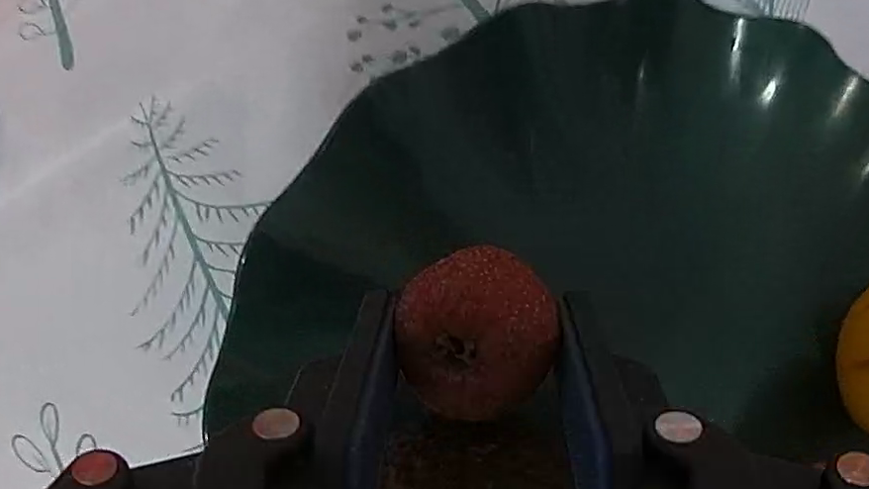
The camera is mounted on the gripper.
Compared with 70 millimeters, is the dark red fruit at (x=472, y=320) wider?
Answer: no
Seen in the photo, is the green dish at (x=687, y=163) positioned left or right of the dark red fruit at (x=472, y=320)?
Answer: right
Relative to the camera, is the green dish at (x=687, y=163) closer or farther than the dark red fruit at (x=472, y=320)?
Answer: farther
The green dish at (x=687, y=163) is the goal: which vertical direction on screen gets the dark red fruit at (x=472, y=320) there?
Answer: up
